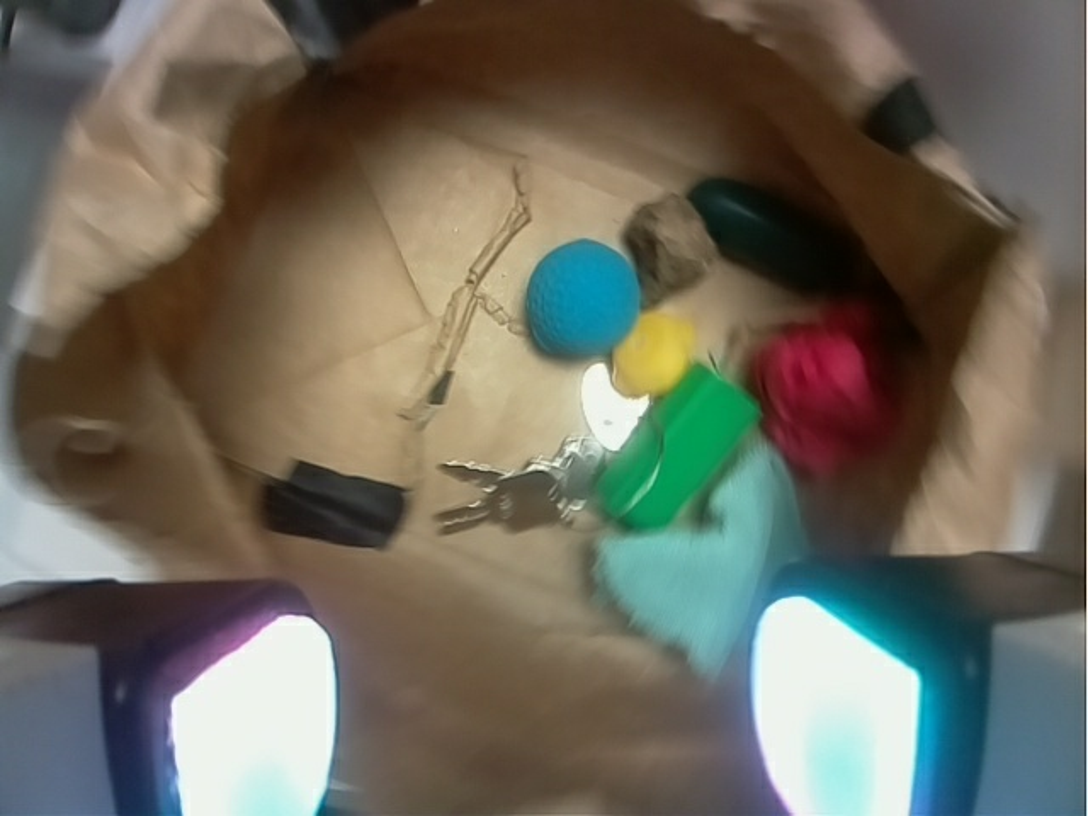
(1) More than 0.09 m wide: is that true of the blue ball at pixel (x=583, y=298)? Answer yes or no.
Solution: No.
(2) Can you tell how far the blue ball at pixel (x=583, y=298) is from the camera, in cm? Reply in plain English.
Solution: The z-distance from the camera to the blue ball at pixel (x=583, y=298) is 19.3 cm.
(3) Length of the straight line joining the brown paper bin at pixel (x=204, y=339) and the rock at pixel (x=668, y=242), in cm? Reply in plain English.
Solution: The 3D distance between the brown paper bin at pixel (x=204, y=339) and the rock at pixel (x=668, y=242) comes to 17.8 cm.
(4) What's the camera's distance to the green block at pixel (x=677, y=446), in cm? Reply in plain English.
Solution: The green block at pixel (x=677, y=446) is at a depth of 20.1 cm.
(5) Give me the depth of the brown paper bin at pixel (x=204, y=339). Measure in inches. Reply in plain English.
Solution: The range from the camera to the brown paper bin at pixel (x=204, y=339) is 8.3 in.
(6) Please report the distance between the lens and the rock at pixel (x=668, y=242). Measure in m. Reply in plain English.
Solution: From where the picture was taken, the rock at pixel (x=668, y=242) is about 0.201 m away.
